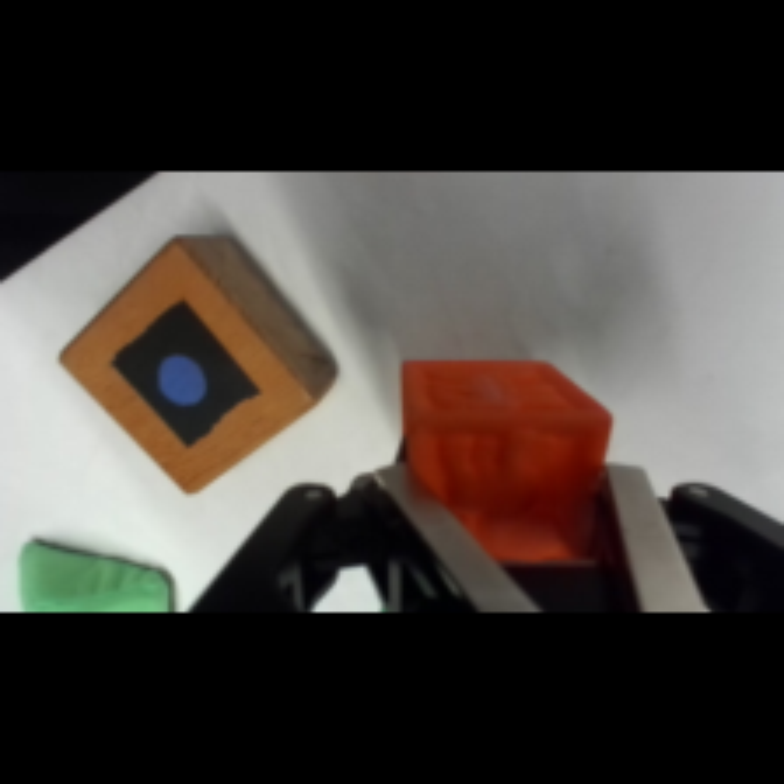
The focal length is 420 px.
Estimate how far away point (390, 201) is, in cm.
18.2
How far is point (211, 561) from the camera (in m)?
0.260
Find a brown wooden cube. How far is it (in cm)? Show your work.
Pixel: (201, 358)
Opposite edges: (130, 283), (273, 433)
Size in the image = sqrt((273 - 130)**2 + (433 - 283)**2) = 207 px
Physical size ~ 8.3 cm
Depth = focal length * physical size / size in the image = 420 * 8.3 / 207 = 16.8 cm
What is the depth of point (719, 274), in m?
0.175
